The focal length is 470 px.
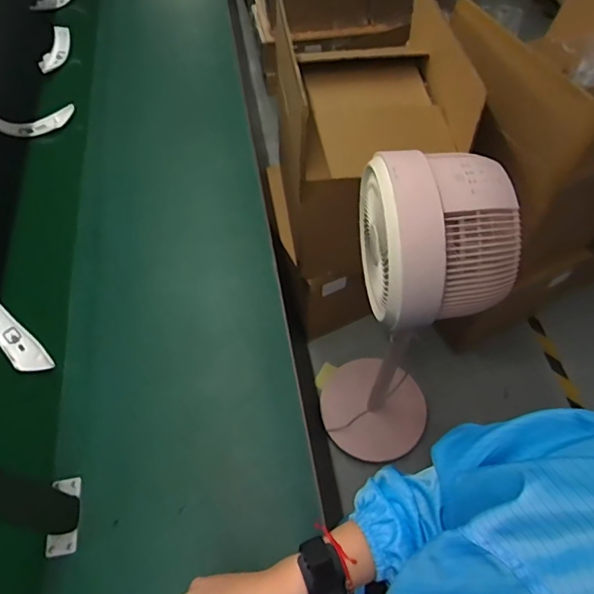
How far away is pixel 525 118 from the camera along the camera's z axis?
107.2 cm

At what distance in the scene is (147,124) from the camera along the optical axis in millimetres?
1187

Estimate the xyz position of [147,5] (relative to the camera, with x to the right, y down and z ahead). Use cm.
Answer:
(-51.9, -101.2, 163.0)

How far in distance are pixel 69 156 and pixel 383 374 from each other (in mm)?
1116

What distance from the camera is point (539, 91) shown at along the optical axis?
98.4 centimetres

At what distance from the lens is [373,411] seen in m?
1.528

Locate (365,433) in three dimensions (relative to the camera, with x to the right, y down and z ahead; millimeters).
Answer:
(222, 443, 1528)

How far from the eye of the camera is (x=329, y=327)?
159.3 centimetres

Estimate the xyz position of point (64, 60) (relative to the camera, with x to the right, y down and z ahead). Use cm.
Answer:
(-66.7, -67.8, 134.5)

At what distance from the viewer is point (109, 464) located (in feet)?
2.389

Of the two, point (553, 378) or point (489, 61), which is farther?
point (553, 378)

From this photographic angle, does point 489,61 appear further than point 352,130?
No

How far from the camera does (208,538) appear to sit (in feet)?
2.245

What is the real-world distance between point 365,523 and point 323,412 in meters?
1.186

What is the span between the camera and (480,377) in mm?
1717

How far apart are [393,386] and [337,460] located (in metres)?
0.301

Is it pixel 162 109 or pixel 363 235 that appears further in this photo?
pixel 162 109

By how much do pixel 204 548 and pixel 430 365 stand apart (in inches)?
46.75

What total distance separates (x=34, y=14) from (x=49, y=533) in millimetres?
1526

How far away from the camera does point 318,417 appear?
1529 millimetres

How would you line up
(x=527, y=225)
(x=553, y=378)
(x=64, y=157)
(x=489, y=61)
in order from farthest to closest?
1. (x=553, y=378)
2. (x=527, y=225)
3. (x=64, y=157)
4. (x=489, y=61)

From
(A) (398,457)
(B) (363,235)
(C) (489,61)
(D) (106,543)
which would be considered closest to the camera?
(D) (106,543)

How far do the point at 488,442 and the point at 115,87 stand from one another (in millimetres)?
1365
